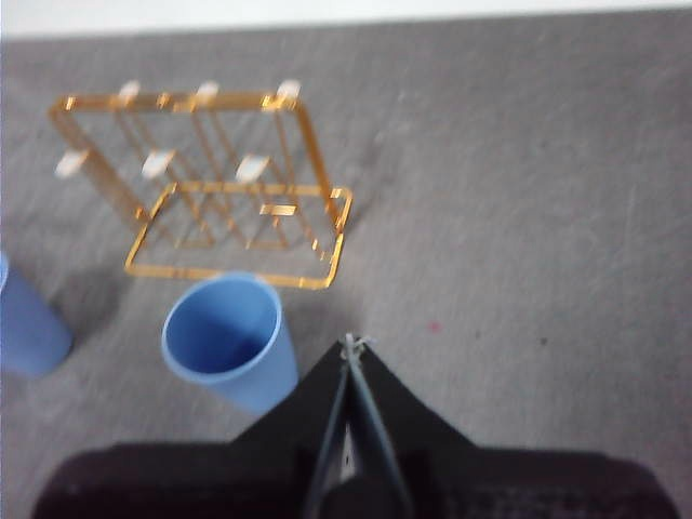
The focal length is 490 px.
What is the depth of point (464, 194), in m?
0.52
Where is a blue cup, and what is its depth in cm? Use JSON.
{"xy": [224, 337], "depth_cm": 39.9}
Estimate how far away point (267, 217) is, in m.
0.54
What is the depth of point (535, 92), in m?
0.59
